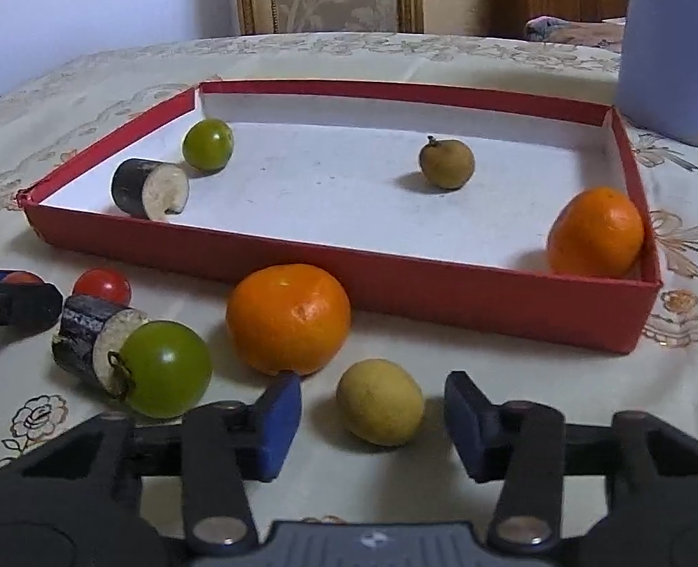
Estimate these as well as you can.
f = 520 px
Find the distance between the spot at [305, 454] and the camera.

I'd say 6.2in.

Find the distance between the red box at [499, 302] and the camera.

I'd say 7.1in.

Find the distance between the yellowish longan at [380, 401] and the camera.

I'd say 5.7in.

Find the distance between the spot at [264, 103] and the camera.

I'd say 14.9in.

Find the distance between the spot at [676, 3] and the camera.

I'd say 11.5in.

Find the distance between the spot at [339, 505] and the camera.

I'd say 5.6in.

